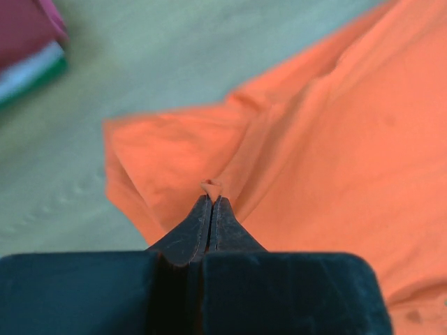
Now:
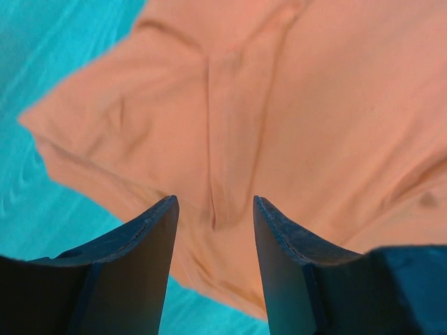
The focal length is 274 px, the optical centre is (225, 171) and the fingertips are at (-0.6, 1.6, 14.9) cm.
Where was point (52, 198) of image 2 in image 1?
[98, 212]
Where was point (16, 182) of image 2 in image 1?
[70, 188]
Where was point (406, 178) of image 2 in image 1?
[400, 291]
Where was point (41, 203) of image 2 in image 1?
[87, 212]
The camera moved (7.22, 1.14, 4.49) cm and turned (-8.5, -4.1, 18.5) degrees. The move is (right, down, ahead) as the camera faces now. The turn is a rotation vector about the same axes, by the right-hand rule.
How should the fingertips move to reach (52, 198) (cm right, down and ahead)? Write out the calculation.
In image 1: (98, 212)
Lens distortion: small
With the camera's turn undone = (98, 212) rotated by (8.5, 4.1, -18.5) degrees = (135, 204)
Shift in x = 135 − 52 = 83 px
Pixels from centre = 135 − 225 = -90 px
Depth = (focal length × move right − pixels from centre × move ahead) / shift = (274 × 7.22 − (-90) × 4.49) / 83 = (1978.28 − (-404.1)) / 83 = 2382.38 / 83 = 28.7 cm
Right of the camera ≈ -18.4 cm
Down from the camera ≈ 2.9 cm
Offset = (right, down, depth) − fingertips = (-18.4, 2.9, 28.7) − (-0.6, 1.6, 14.9) = (-17.8, 1.3, 13.8) cm
Would the fingertips close on that exact spot? no
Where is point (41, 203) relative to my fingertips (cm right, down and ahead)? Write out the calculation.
In image 1: (87, 212)
Lens distortion: small
With the camera's turn undone = (87, 212) rotated by (8.5, 4.1, -18.5) degrees = (126, 207)
Shift in x = 126 − 41 = 85 px
Pixels from centre = 126 − 225 = -99 px
Depth = (focal length × move right − pixels from centre × move ahead) / shift = (274 × 7.22 − (-99) × 4.49) / 85 = (1978.28 − (-444.51)) / 85 = 2422.79 / 85 = 28.5 cm
Right of the camera ≈ -19.4 cm
Down from the camera ≈ 3.4 cm
Offset = (right, down, depth) − fingertips = (-19.4, 3.4, 28.5) − (-0.6, 1.6, 14.9) = (-18.8, 1.8, 13.6) cm
Would the fingertips close on that exact spot? no
